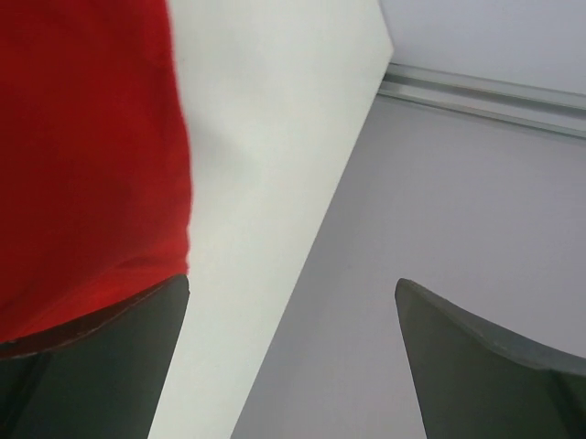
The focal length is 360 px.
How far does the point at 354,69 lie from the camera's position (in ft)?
0.857

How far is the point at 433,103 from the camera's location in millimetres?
333

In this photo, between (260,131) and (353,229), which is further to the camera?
(353,229)

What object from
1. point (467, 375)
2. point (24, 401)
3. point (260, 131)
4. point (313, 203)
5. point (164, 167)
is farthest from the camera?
point (313, 203)

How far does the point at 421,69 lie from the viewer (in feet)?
1.098

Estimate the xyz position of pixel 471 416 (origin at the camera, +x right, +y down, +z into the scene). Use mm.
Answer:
(44, 47, 87)

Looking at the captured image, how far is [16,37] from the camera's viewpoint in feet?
0.316

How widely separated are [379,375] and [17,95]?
0.352m

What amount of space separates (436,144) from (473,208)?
0.225 feet

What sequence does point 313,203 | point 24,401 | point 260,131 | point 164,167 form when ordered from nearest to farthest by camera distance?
point 24,401, point 164,167, point 260,131, point 313,203

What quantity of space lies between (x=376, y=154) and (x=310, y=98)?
6.05 inches

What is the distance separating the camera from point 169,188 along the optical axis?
0.158 m

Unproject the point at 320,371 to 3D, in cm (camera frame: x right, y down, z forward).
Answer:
(2.8, 15.6, 37.6)

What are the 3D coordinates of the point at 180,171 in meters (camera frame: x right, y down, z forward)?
(-0.051, -0.024, 0.159)

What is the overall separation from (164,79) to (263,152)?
7.6 centimetres

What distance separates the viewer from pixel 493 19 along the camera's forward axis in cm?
23.6

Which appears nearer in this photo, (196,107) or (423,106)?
(196,107)

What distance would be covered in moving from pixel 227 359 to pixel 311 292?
142 mm

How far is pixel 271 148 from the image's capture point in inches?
8.23

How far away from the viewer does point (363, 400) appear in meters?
0.357

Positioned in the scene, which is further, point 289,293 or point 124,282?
point 289,293

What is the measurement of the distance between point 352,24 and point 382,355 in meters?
0.291

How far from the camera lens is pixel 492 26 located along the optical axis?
0.242 meters
